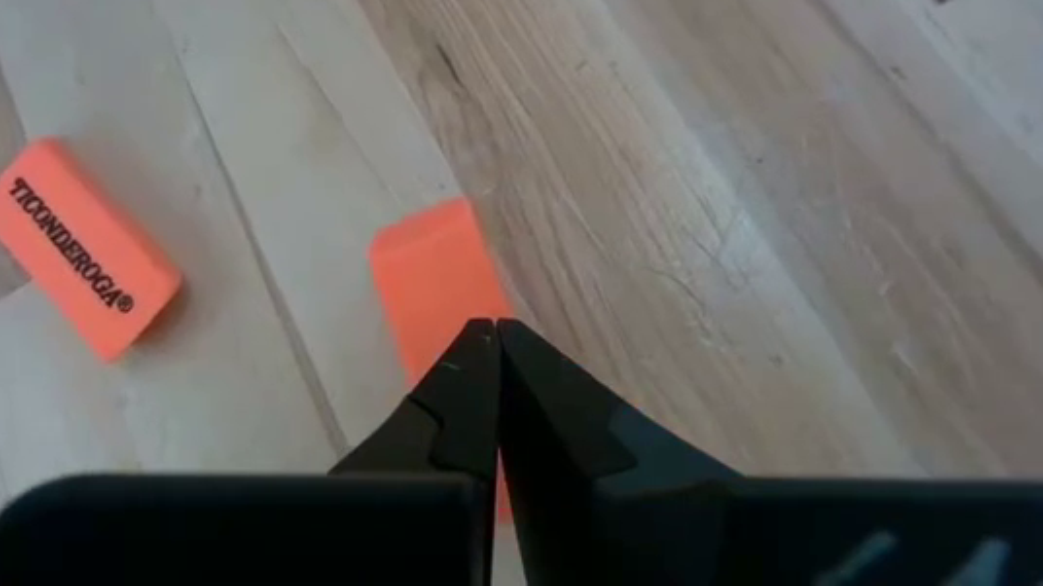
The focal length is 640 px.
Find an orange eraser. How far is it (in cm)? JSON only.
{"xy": [96, 263], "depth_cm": 12.9}
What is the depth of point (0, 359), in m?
0.142
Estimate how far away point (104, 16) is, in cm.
15.2
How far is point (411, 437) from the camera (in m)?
0.066
